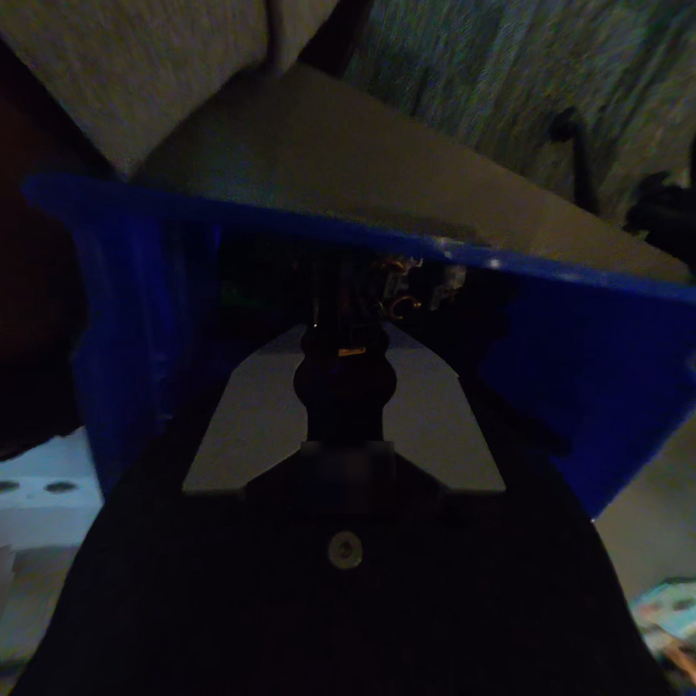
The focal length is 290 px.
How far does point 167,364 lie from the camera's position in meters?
0.097

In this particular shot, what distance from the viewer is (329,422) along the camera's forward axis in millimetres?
177

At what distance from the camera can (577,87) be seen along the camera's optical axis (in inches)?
29.16

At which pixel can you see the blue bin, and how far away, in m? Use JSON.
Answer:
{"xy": [602, 357], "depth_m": 0.149}

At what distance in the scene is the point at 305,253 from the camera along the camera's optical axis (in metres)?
0.149

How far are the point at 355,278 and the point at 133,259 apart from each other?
0.105m

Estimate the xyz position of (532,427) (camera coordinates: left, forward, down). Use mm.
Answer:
(-116, 184, 50)

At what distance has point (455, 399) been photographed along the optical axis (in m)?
0.084

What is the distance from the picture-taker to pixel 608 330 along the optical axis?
0.146m

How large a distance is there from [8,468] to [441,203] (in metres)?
0.323

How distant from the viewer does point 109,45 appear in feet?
0.214

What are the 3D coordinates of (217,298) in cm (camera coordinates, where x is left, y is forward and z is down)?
(6.7, 14.9, -2.5)

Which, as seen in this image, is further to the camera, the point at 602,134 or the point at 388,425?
the point at 602,134

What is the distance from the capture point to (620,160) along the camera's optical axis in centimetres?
84.6

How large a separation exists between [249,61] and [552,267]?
0.388 ft

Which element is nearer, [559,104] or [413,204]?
[413,204]

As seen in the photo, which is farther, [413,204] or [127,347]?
[413,204]
